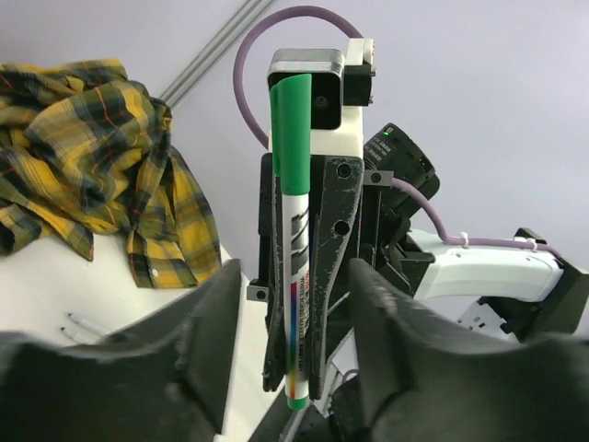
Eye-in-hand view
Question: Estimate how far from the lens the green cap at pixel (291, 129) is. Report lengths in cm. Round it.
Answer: Approximately 12 centimeters.

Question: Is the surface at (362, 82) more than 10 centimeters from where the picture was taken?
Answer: Yes.

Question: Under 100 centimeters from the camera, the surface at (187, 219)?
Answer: Yes.

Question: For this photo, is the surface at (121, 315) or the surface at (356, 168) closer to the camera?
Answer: The surface at (356, 168).

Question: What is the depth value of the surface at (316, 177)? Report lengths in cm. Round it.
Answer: Approximately 20 centimeters.

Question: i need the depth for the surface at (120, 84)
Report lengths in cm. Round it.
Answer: Approximately 49 centimeters.

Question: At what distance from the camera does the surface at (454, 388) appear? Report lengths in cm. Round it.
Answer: Approximately 5 centimeters.

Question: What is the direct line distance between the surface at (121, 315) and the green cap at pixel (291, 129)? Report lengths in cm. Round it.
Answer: Approximately 41 centimeters.

